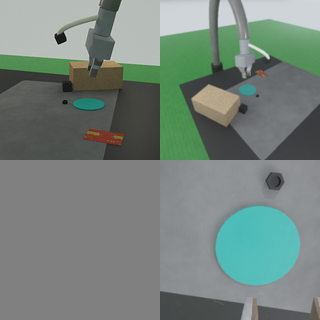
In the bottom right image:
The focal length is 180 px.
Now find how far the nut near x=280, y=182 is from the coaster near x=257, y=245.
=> 7.2 centimeters.
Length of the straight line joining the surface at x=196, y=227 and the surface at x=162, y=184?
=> 4.9 centimeters.
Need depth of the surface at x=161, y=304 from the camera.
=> 23.5 centimeters.
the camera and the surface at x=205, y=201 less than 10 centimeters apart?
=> No.
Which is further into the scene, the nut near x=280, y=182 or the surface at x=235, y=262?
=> The surface at x=235, y=262.
